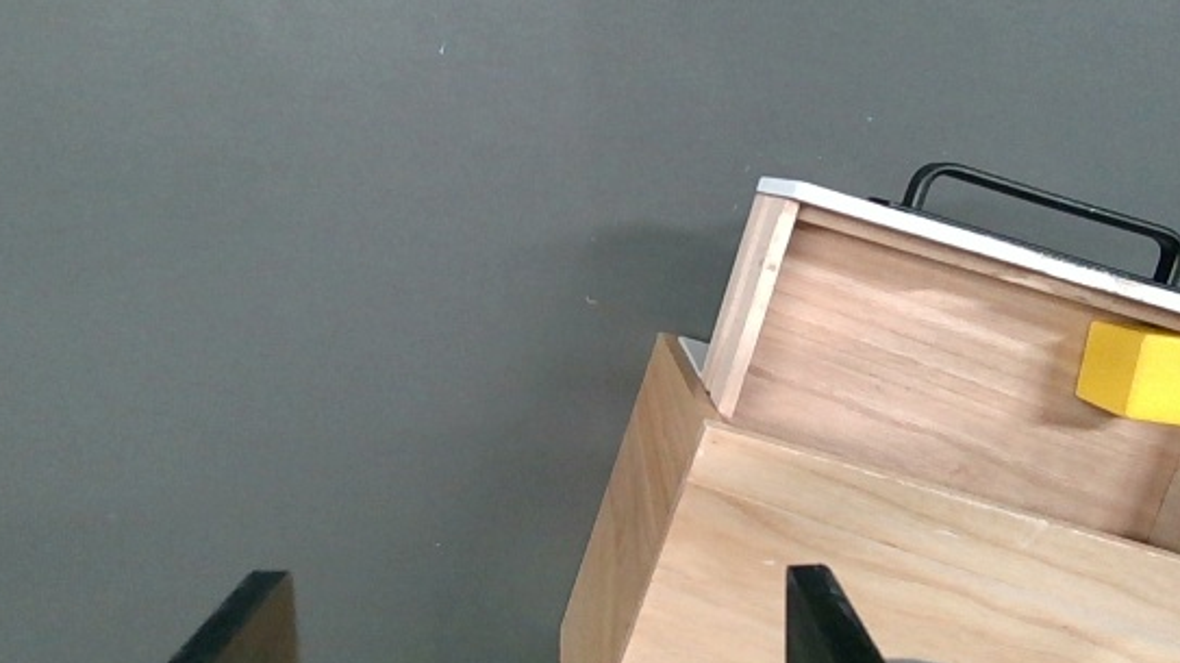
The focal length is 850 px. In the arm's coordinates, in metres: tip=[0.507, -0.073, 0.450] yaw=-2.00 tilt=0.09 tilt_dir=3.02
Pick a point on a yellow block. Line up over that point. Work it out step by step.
Yellow block: pixel (1144, 372)
Where the gripper would land: (567, 283)
Gap right in the picture ≈ 0.321 m
Gap up in the picture ≈ -0.033 m
Picture right, in the arm's axes = (cos(yaw), sin(yaw)) = (cos(-2.00), sin(-2.00)) = (-0.416, -0.909)
Picture up, in the arm's axes = (-sin(yaw), cos(yaw)) = (0.909, -0.416)
Move = gap right * picture right + gap up * picture up = 0.321 * (-0.416, -0.909) + (-0.033) * (0.909, -0.416) = (-0.164, -0.278) m
Goal = tip + move = (0.507, -0.073) + (-0.164, -0.278) = (0.343, -0.351) m
Distance to move = sqrt((-0.164)^2 + (-0.278)^2) = 0.323 m
Lined up before moving (within 0.02 m)? 0.323 >= 0.02, so no
